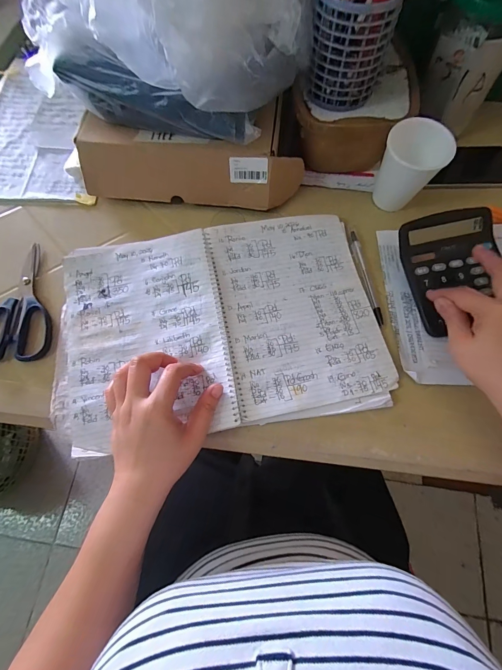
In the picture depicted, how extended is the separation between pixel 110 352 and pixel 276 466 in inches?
11.11

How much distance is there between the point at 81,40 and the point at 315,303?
1.350 feet

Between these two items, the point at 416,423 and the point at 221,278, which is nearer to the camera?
the point at 416,423

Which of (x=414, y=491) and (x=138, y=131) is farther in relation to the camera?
(x=414, y=491)

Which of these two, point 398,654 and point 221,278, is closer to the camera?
point 398,654

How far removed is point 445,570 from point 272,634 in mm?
966

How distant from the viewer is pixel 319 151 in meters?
0.434

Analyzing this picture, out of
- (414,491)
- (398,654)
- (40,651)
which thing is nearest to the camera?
(398,654)

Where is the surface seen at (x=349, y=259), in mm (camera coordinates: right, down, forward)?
(129, -99, 420)

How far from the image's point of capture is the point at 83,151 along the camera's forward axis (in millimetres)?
420

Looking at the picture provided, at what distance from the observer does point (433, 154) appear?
375 millimetres

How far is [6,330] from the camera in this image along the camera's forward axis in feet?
1.273

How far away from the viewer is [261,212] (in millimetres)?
456

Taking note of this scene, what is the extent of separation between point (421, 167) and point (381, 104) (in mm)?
101

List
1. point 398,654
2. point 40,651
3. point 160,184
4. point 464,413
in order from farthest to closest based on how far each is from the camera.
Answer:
point 160,184, point 464,413, point 40,651, point 398,654

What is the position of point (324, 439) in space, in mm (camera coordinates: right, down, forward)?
(79, 113, 346)

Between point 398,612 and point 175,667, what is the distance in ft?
0.488

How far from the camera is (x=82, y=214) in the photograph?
18.13 inches

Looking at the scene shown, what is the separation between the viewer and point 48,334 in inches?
15.43

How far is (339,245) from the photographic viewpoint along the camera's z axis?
423 millimetres

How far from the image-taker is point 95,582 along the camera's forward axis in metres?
0.290

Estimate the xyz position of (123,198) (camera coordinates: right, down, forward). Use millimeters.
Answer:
(-188, -201, 471)

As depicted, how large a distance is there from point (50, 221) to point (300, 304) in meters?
0.373
